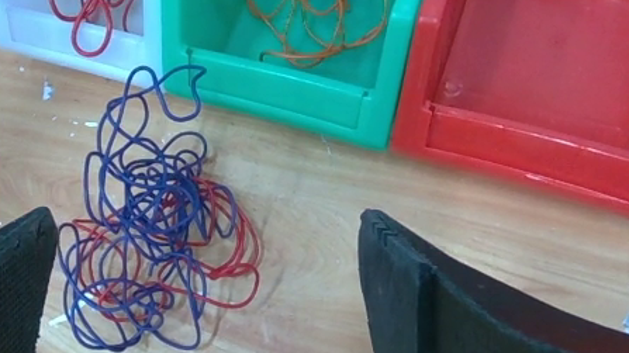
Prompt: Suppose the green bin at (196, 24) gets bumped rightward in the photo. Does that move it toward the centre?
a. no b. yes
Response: b

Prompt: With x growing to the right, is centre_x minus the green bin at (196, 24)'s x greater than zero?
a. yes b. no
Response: a

